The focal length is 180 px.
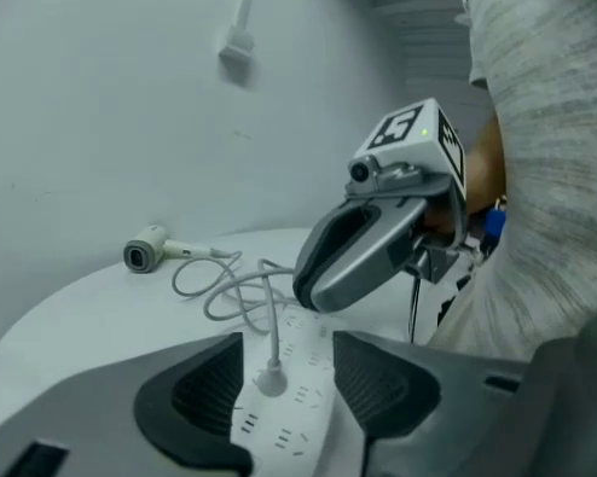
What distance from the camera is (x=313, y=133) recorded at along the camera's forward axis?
71.5cm

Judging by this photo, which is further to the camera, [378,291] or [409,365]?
[378,291]

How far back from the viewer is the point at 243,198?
0.561 meters

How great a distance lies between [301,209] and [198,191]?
43.9 centimetres

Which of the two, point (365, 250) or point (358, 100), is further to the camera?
point (358, 100)

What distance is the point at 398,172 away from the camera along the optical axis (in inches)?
4.90

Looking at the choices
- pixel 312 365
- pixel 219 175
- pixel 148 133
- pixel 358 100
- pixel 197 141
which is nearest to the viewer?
pixel 312 365

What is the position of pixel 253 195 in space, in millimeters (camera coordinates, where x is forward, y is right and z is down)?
(584, -149, -145)

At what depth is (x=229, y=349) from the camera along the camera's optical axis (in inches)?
2.91

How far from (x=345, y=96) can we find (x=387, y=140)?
3.093 ft

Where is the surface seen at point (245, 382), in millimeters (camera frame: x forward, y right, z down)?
(132, -47, 128)

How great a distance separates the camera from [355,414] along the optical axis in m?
0.069

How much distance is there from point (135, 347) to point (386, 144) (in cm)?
34.5

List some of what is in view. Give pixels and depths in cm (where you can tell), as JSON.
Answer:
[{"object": "hair dryer", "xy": [149, 254], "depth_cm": 29.0}, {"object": "plug", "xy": [271, 379], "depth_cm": 13.0}, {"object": "power strip", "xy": [290, 440]}]

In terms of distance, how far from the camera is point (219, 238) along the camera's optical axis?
1.697 feet

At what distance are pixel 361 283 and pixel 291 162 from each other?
0.660 meters

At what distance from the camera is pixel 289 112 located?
1.948 ft

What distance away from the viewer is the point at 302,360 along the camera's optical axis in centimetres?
16.2
